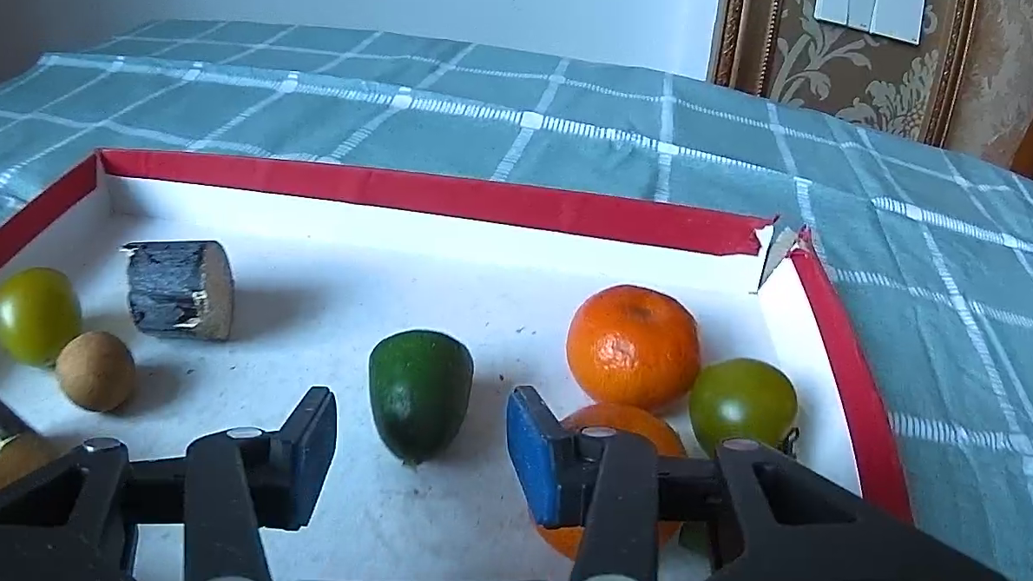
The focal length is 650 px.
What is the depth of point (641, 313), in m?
0.190
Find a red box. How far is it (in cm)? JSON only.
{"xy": [430, 194], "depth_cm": 25.9}
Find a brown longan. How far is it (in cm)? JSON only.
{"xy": [95, 370], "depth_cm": 17.6}
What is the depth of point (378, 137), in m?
0.380
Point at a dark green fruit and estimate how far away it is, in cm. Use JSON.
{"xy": [421, 394], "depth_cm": 17.4}
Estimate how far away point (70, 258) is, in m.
0.253
